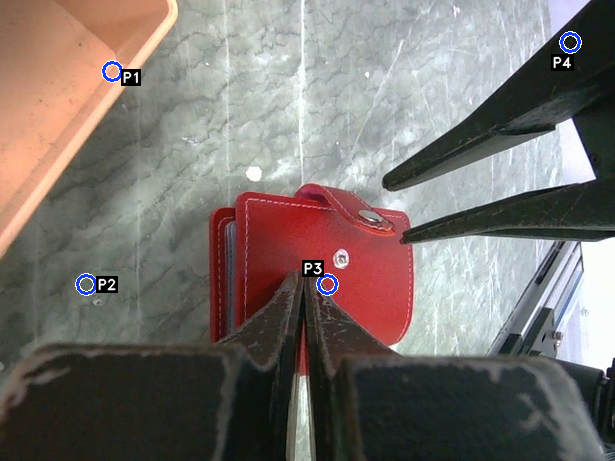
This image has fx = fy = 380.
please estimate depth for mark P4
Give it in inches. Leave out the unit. 3.8
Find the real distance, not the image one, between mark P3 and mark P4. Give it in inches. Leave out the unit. 4.5
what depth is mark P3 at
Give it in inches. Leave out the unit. 6.4
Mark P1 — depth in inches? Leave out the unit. 4.3
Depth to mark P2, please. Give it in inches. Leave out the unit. 4.6
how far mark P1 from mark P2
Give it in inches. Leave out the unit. 2.5
